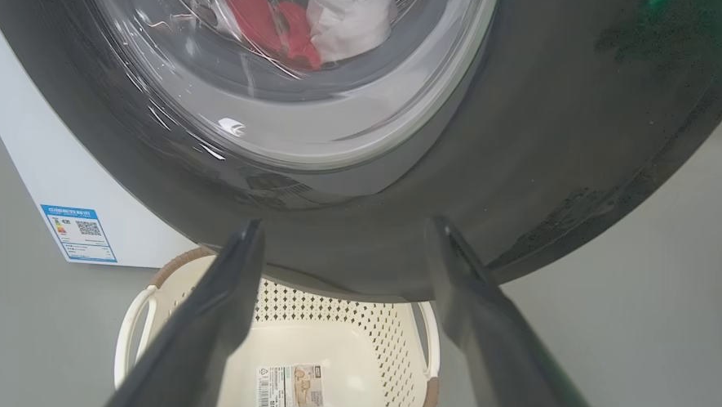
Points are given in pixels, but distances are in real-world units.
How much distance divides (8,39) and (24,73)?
0.189ft

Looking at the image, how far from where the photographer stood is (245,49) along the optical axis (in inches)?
15.39

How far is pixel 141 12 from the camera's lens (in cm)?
32.6

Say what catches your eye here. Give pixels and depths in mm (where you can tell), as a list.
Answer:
- glass (312, 25)
- cream basket (304, 386): 490 mm
- door (557, 83)

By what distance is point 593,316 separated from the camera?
0.623 metres

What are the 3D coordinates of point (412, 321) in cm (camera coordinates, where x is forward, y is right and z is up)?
(44.0, 5.3, -12.5)

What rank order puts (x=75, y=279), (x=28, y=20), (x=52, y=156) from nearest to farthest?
(x=28, y=20)
(x=52, y=156)
(x=75, y=279)

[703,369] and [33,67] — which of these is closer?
[33,67]

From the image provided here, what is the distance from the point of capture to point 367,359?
1.708 feet

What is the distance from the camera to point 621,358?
0.579 m

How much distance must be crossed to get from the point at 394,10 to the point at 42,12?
30.0 centimetres

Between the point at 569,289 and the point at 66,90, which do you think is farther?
the point at 569,289

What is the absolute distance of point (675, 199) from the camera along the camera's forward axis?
861 mm

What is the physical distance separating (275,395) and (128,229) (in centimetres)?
26.9

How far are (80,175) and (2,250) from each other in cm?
27.1

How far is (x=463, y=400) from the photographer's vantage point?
50.6 centimetres

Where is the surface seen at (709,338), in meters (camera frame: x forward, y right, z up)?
(0.625, 0.525, -0.204)

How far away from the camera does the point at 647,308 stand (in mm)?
649
